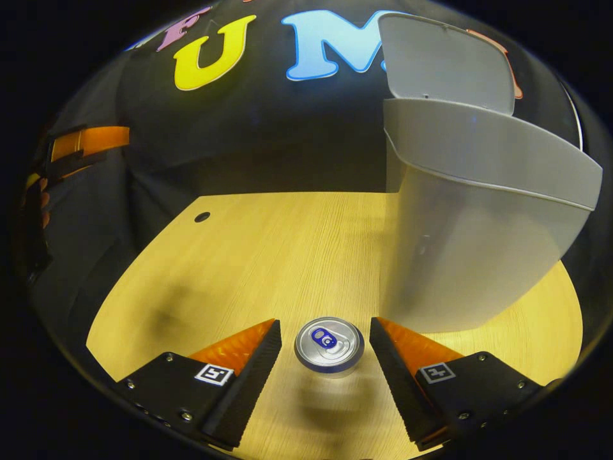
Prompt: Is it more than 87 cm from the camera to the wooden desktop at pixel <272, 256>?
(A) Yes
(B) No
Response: B

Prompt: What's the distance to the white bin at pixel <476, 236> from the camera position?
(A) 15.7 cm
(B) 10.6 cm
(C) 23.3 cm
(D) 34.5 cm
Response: B

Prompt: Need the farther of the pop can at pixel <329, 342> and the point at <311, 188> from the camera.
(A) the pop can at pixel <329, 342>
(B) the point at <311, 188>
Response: B

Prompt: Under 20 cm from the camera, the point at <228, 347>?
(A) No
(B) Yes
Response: B

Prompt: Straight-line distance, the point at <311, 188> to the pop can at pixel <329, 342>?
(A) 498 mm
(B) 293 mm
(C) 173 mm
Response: A

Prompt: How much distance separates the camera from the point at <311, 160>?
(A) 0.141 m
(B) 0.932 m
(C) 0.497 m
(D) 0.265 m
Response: C

